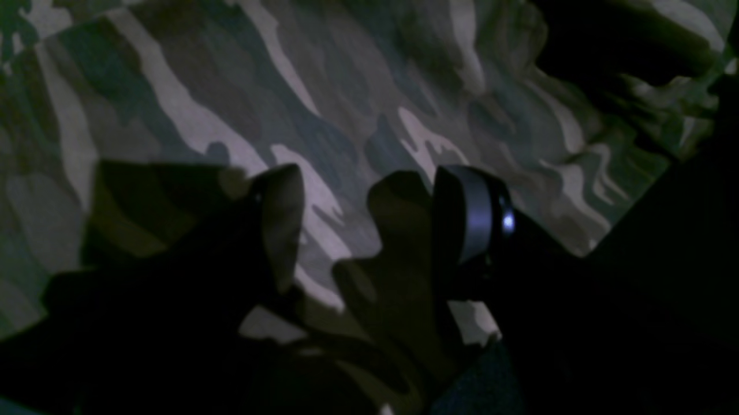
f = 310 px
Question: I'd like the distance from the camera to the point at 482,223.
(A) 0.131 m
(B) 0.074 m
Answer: B

